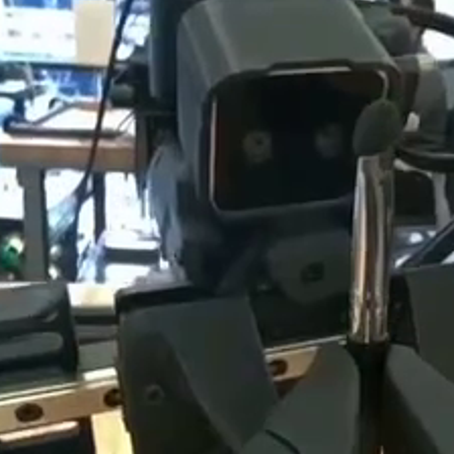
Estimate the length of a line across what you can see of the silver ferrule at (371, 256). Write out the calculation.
Physical size ≈ 3.0 cm
Edges: (368, 343), (376, 157)
Size in pixels = √((376 - 368)² + (343 - 157)²) = 186 px
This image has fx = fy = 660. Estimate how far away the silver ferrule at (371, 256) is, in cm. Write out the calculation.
Depth = focal length · physical size / size in pixels = 660 · 3.0 / 186 = 10.6 cm
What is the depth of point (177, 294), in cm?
17.4
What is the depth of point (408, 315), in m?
0.167
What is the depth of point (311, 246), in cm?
17.7
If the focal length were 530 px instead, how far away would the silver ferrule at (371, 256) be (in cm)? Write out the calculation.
Depth = focal length · physical size / size in pixels = 530 · 3.0 / 186 = 8.5 cm
